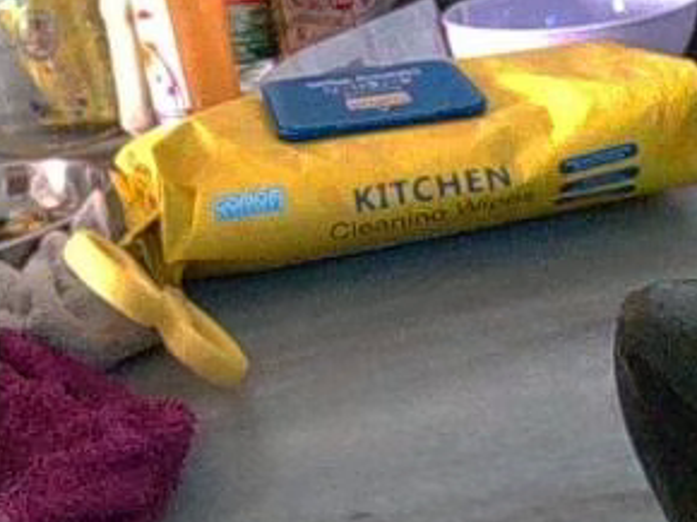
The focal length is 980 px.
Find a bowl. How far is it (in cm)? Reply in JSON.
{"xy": [654, 22], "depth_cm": 48.8}
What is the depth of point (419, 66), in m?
0.448
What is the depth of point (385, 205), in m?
0.374
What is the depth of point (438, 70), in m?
0.439
